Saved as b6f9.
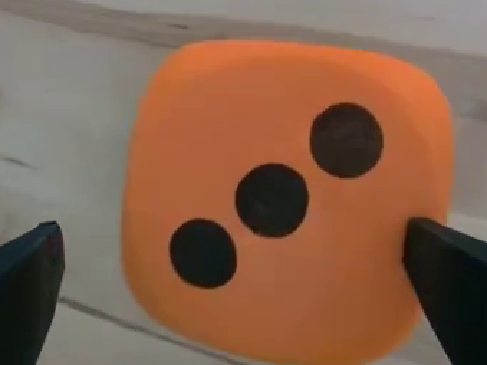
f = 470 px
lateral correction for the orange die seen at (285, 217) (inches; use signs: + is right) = +0.4
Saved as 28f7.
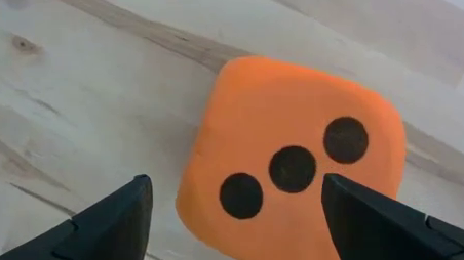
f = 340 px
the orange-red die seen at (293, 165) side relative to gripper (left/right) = right
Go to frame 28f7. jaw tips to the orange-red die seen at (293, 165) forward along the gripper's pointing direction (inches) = 0.7
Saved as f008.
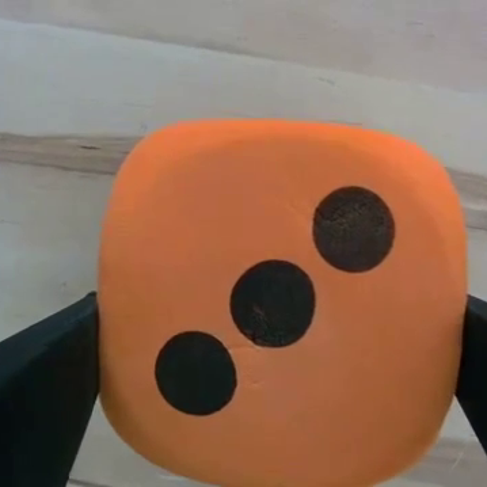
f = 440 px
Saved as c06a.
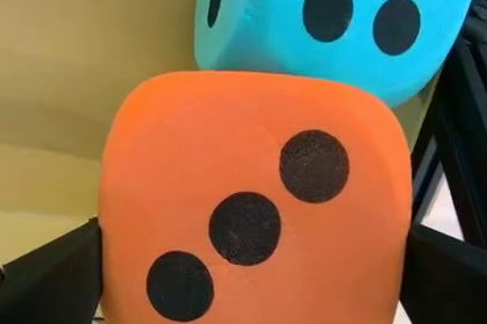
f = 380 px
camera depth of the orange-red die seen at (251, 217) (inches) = 3.6
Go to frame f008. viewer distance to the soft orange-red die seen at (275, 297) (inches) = 3.6
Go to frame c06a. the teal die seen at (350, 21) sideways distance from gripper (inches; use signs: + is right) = +1.1
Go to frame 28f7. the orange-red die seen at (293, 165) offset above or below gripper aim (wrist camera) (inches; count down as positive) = -0.1
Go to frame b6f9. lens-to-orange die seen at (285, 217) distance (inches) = 4.5
